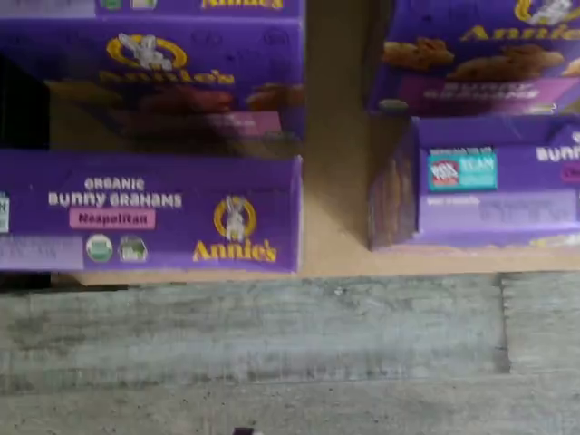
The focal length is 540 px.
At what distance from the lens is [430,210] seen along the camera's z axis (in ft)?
0.67

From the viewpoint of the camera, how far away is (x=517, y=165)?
202 millimetres

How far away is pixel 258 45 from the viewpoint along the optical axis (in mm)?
235

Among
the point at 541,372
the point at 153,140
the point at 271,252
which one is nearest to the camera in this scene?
the point at 271,252

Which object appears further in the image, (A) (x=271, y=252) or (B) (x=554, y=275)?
(B) (x=554, y=275)

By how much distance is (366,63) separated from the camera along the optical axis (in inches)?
15.16

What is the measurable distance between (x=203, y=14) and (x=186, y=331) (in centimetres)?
31.5

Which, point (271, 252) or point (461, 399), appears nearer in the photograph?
point (271, 252)

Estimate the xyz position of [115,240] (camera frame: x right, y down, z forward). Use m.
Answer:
(-0.068, 0.005, 0.204)

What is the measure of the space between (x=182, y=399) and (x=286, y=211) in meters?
0.32

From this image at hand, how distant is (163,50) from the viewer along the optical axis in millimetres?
242

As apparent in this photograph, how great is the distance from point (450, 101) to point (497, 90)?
32mm

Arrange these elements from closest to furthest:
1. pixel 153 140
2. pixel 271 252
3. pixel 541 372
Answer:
pixel 271 252, pixel 153 140, pixel 541 372

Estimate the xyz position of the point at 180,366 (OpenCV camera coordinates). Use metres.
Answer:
(-0.100, 0.119, 0.469)

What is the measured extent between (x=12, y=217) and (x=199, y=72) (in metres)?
0.11

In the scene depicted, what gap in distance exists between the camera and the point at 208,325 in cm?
47.2

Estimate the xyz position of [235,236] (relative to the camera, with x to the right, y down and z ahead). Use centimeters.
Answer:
(-2.3, 0.3, 20.2)

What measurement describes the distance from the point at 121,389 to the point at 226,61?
328mm

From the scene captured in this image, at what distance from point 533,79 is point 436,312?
0.21 meters

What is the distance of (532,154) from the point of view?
20.3 cm

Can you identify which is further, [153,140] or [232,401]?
[232,401]

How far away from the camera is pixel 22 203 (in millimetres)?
205

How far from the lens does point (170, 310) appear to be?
47.5 cm
